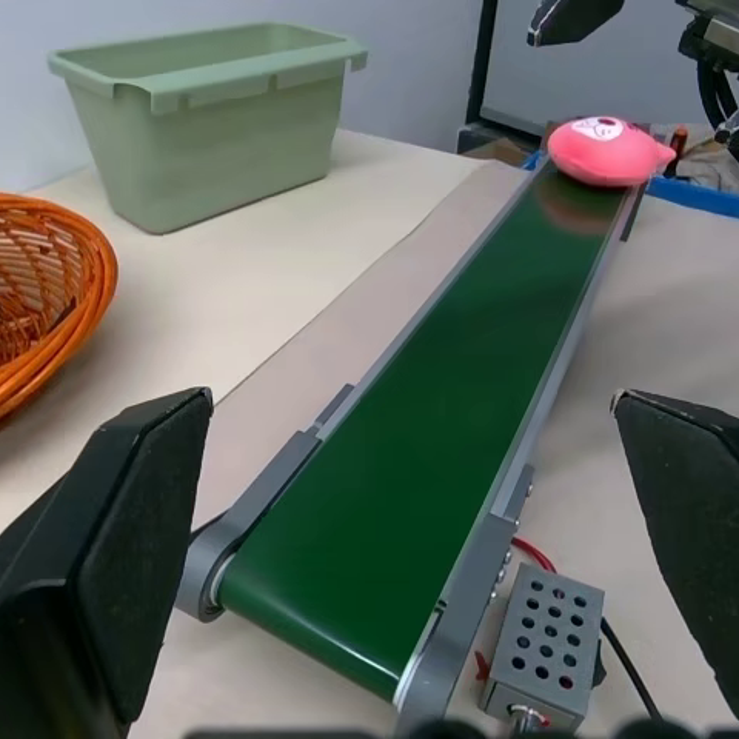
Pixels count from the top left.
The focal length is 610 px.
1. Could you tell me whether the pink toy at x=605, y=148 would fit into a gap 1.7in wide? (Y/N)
N.
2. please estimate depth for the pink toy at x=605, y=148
It's 51.4cm away.
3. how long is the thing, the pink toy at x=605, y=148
9.8cm.
